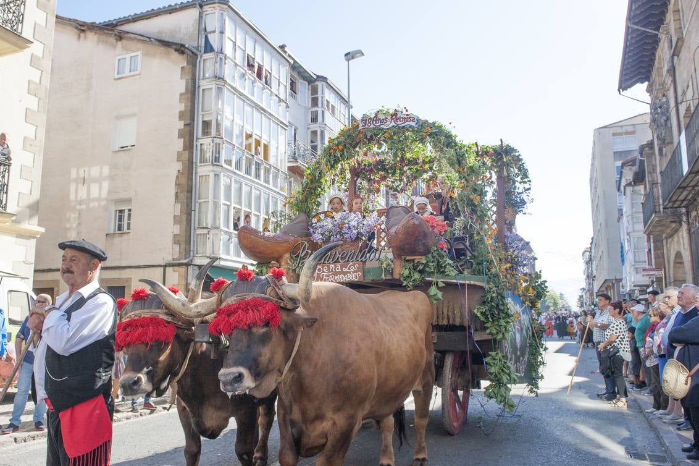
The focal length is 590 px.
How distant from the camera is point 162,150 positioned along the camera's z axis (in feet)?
74.8

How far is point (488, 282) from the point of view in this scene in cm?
714

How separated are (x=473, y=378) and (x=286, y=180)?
66.4 ft

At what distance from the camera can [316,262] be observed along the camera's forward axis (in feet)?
14.9

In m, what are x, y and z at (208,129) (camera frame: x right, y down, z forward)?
(-5.51, -4.04, 22.78)

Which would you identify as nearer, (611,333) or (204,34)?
(611,333)

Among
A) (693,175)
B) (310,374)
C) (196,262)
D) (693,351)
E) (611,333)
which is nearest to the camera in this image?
(310,374)

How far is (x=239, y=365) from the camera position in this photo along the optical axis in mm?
4024

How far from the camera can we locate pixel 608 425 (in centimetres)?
884

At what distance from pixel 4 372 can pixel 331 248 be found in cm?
790

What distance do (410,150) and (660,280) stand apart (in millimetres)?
20708

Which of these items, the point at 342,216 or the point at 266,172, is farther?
the point at 266,172

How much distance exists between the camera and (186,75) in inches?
898

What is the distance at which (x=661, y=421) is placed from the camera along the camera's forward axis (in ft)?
28.9

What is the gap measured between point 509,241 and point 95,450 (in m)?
6.39

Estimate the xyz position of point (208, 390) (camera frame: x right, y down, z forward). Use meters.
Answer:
(-1.17, 1.30, 4.82)

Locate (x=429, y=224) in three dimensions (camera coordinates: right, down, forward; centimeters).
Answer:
(94, -11, 702)

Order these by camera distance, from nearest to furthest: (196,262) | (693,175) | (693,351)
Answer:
1. (693,351)
2. (693,175)
3. (196,262)

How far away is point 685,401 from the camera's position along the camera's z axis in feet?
18.1

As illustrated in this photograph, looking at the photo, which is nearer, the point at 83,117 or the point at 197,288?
the point at 197,288

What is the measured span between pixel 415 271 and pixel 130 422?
5271 mm

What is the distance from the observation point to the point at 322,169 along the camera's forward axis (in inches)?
336

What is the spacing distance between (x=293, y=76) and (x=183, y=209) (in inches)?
430
